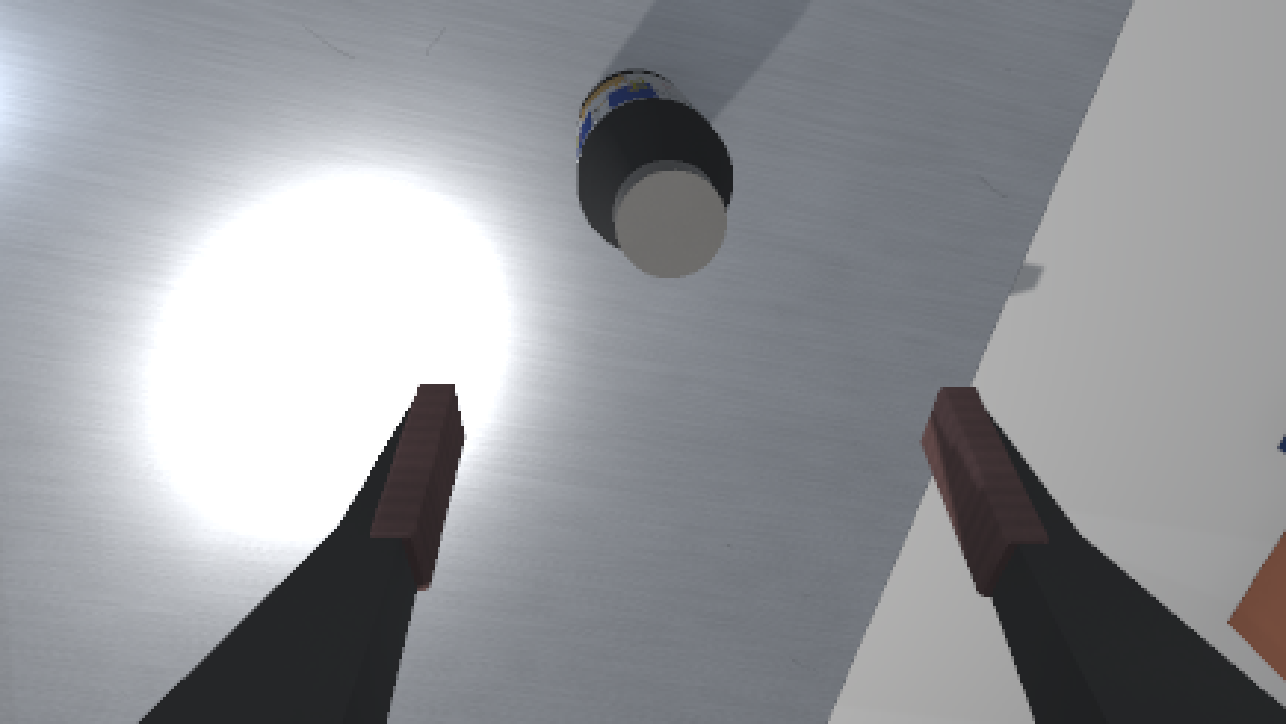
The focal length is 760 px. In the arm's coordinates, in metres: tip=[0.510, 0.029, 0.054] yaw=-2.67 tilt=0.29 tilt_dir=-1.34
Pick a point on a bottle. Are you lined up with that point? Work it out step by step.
Bottle: at (663, 193)
Where the gripper would land: (651, 249)
Error right in the picture: about 0.003 m
Error up in the picture: about 0.015 m
Picture right, in the arm's axes = (cos(yaw), sin(yaw)) = (cos(-2.67), sin(-2.67)) = (-0.891, -0.454)
Picture up, in the arm's axes = (-sin(yaw), cos(yaw)) = (0.454, -0.891)
Move = error right * picture right + error up * picture up = 0.003 * (-0.891, -0.454) + 0.015 * (0.454, -0.891) = (0.004, -0.015) m
Target = tip + move = (0.510, 0.029) + (0.004, -0.015) = (0.514, 0.014) m
Distance to move = sqrt(0.004^2 + (-0.015)^2) = 0.016 m
Lined up (within 0.02 m)? 0.016 < 0.02, so yes
